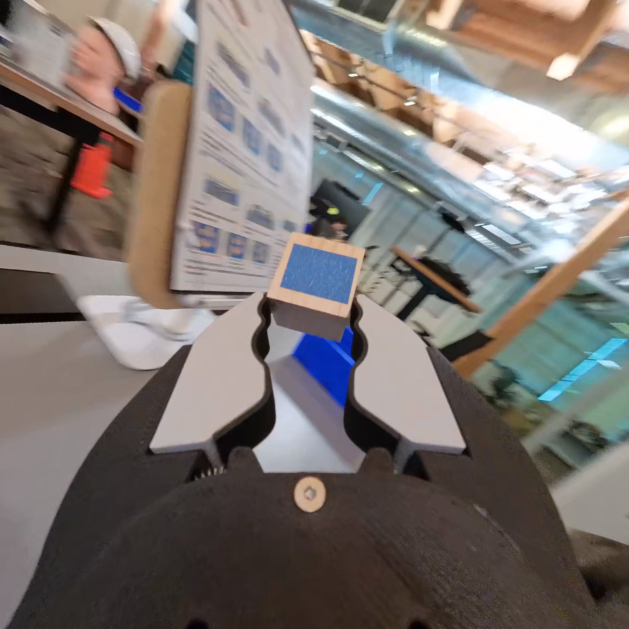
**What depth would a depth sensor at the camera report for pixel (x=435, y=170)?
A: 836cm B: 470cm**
B

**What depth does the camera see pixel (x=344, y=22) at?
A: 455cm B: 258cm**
B

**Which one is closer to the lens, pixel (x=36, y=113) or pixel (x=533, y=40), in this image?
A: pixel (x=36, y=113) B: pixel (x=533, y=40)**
A

